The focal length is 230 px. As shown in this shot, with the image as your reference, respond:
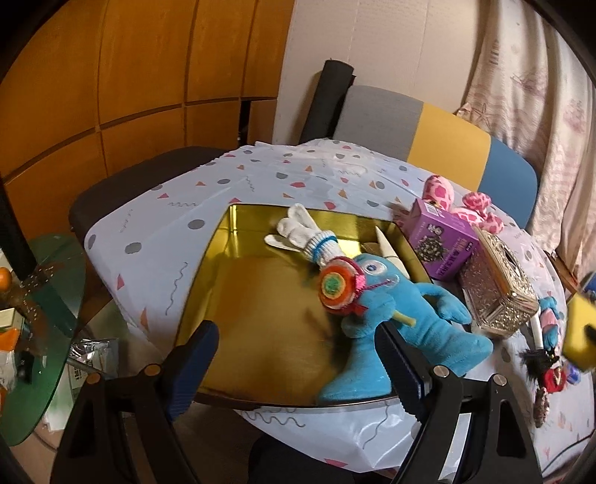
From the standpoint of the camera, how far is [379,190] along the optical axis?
1.924 ft

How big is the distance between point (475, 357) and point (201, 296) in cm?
29.0

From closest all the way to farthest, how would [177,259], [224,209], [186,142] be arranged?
[177,259] < [224,209] < [186,142]

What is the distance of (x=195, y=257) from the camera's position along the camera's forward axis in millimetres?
312

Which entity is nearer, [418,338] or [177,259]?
[418,338]

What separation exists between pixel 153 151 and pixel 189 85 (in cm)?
31.5

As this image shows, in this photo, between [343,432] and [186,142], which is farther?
[186,142]

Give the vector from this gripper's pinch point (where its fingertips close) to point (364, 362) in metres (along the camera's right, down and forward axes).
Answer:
(0.062, 0.057, 0.053)

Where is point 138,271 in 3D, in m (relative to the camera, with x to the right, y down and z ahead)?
(-0.229, 0.017, 0.276)

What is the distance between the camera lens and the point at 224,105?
892 millimetres

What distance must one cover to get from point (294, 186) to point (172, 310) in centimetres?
38.7

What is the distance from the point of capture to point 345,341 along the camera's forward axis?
0.25 metres

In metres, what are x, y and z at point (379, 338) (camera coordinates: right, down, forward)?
(0.041, 0.038, 0.102)

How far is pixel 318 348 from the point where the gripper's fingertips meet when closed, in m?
0.13

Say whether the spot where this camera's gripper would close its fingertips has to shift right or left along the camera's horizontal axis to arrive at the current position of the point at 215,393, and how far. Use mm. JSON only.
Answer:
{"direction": "left", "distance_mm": 77}

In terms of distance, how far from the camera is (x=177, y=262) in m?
0.30

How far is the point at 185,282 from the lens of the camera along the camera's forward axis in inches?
10.85

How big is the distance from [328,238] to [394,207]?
1.010ft

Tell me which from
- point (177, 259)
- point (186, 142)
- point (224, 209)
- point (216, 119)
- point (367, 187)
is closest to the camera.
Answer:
point (177, 259)

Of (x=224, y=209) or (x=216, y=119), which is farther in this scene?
(x=216, y=119)

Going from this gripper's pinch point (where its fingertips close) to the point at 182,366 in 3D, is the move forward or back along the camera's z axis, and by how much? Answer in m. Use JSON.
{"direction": "back", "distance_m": 0.059}

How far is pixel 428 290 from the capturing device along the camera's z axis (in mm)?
231

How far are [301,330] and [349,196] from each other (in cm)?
36.6

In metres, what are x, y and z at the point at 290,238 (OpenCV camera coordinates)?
(-0.007, -0.031, 0.324)

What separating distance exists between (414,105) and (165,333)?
1220 mm

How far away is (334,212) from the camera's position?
35.5 cm

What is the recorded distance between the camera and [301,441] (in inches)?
6.91
